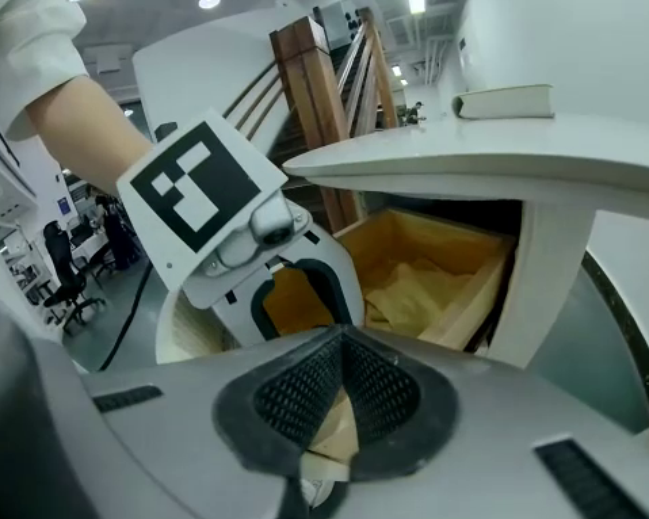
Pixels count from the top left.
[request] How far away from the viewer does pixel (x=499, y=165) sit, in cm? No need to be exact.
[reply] Approx. 6 cm.
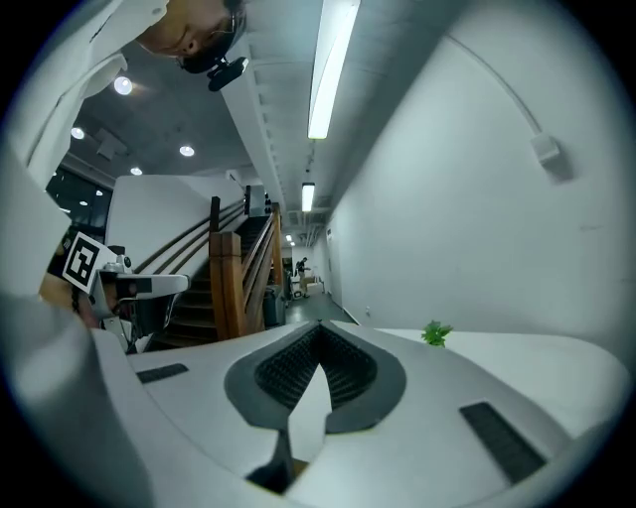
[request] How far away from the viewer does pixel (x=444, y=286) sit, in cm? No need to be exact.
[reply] Approx. 69 cm.
